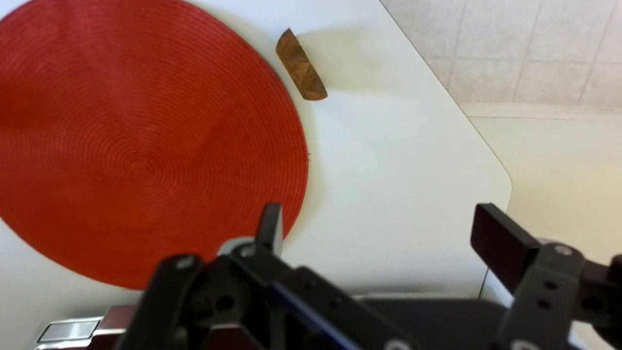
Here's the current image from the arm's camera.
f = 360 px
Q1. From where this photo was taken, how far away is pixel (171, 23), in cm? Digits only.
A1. 34.6

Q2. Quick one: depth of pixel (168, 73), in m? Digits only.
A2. 0.367

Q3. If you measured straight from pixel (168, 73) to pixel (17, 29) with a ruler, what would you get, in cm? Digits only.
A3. 13.9

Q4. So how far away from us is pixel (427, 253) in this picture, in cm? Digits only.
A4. 50.3

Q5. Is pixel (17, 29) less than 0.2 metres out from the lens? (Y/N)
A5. N

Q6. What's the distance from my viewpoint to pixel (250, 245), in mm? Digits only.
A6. 117

